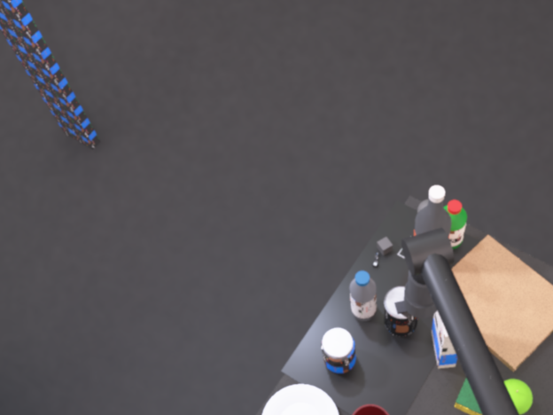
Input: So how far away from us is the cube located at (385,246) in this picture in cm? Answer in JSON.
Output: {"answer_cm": 167}
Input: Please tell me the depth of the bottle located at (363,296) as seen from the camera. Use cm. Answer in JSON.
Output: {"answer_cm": 150}
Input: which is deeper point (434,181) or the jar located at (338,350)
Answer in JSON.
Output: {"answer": "point (434,181)"}
